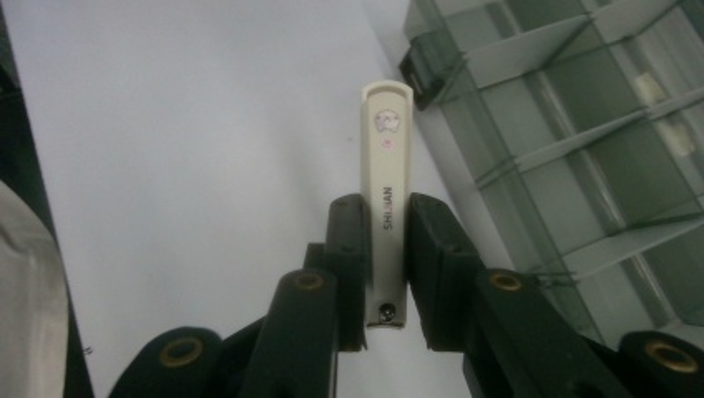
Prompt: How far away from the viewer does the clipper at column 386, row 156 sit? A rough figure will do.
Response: 3 inches.

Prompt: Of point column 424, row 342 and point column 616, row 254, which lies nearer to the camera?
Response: Point column 616, row 254.

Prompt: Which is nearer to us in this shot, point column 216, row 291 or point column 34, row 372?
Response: Point column 216, row 291.

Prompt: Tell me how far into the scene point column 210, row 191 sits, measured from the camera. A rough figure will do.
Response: 7 inches.

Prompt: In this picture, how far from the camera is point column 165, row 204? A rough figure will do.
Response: 7 inches.

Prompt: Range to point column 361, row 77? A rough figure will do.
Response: 7 inches.

